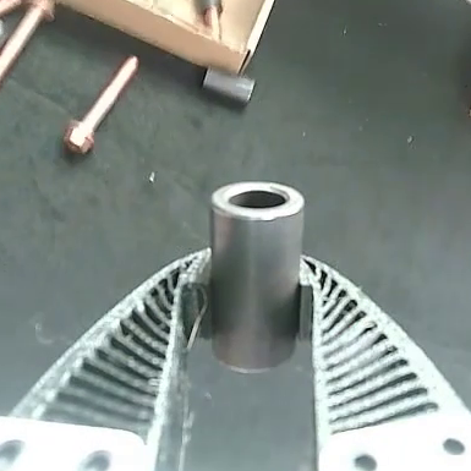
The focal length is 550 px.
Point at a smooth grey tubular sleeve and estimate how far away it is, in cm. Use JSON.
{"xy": [256, 270], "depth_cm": 11.8}
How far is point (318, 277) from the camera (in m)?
0.128
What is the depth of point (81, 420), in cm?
8.5
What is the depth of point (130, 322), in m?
0.107
